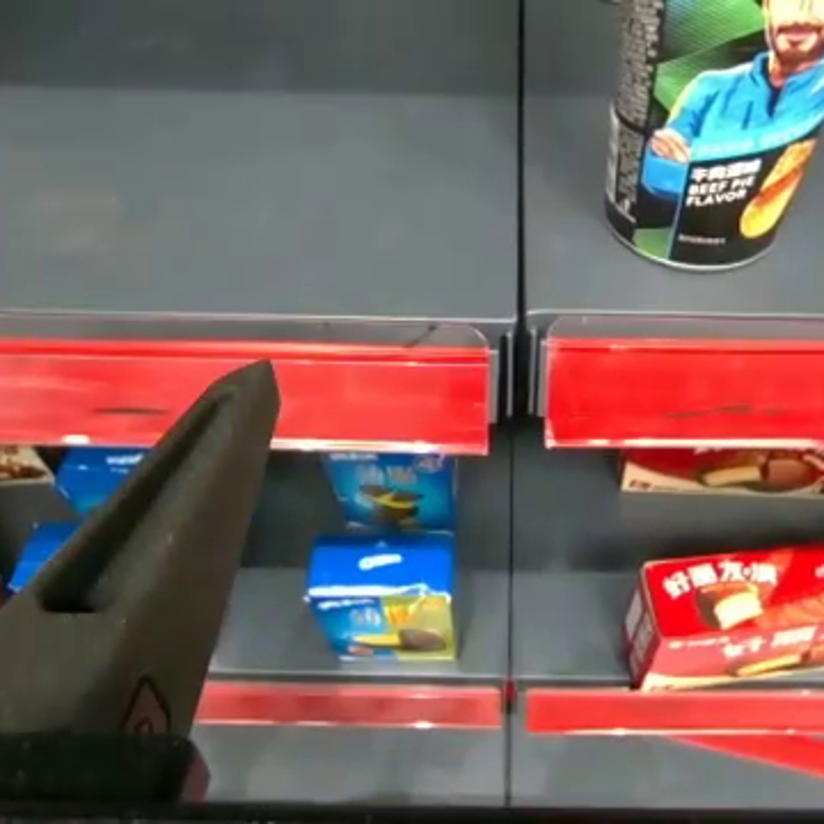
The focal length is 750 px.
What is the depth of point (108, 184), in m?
0.297
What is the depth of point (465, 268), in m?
0.275
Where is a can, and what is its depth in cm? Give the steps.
Pixel: (735, 65)
Edge pixels: (609, 135), (818, 135)
Size in the image = 818 - 609 = 209 px
Physical size: about 6.7 cm
Depth = focal length * physical size / size in the image = 750 * 6.7 / 209 = 24.0 cm
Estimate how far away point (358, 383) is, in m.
0.259
